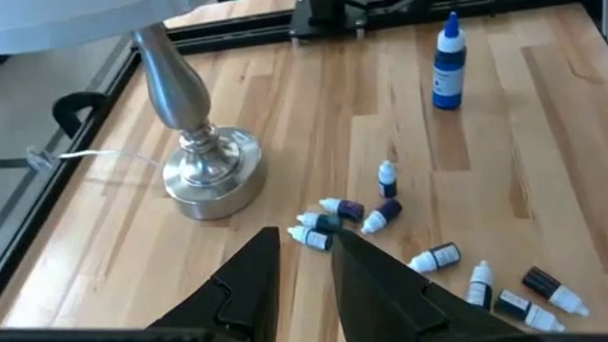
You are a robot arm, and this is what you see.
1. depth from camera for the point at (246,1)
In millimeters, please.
Around 858 millimeters.
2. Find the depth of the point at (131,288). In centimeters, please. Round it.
Around 44 centimeters.
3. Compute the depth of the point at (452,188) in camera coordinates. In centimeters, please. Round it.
Around 45 centimeters.
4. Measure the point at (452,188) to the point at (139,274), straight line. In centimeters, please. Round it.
Around 36 centimeters.
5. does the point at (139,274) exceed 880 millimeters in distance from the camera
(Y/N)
N.
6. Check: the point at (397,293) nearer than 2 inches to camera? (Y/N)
N.
